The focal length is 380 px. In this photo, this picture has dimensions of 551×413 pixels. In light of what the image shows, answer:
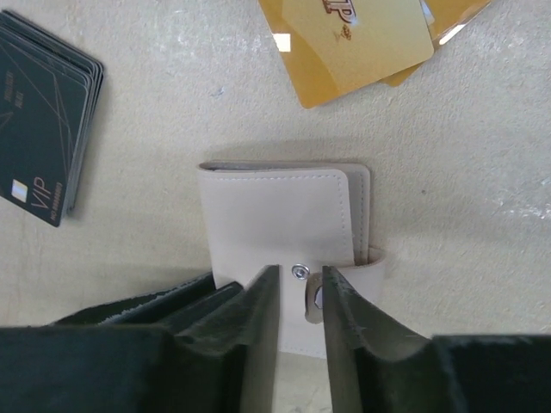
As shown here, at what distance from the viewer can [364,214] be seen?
170 mm

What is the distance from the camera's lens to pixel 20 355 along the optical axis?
1.33 inches

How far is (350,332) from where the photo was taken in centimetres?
8.1

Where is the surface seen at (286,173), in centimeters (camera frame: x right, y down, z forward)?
(0.5, -1.4, 16.0)

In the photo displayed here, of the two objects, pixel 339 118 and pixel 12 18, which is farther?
pixel 12 18

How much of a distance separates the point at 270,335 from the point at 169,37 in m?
0.134

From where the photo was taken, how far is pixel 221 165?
0.604ft

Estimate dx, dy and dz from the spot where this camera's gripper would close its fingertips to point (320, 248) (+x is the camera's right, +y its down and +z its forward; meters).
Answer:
(0.010, -0.009, 0.021)

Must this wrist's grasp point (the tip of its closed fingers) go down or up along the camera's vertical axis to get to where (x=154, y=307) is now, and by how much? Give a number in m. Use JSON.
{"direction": "down", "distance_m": 0.020}

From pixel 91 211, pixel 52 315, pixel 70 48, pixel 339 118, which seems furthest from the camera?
pixel 52 315

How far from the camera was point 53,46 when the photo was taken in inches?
7.16

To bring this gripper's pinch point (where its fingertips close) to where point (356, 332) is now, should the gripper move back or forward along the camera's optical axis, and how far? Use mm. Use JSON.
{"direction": "back", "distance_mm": 69}

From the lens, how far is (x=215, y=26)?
16.1cm

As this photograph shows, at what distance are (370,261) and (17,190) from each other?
19.4 cm

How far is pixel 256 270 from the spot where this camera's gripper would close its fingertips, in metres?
0.043

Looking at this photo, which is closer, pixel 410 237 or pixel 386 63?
pixel 386 63

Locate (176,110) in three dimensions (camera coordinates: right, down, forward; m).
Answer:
(-0.046, -0.045, 0.181)

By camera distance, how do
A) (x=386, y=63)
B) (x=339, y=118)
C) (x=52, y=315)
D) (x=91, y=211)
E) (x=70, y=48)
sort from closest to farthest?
1. (x=386, y=63)
2. (x=339, y=118)
3. (x=70, y=48)
4. (x=91, y=211)
5. (x=52, y=315)

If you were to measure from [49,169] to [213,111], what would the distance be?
9.5cm

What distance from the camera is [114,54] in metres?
0.180

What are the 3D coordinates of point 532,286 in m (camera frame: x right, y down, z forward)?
(0.119, 0.037, 0.163)

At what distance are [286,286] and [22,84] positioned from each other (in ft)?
0.521

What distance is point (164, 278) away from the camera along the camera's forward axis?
225 millimetres

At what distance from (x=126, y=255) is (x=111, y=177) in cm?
4.8

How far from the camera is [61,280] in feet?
0.824

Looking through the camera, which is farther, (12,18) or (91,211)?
(91,211)

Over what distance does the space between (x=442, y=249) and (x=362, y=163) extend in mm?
56
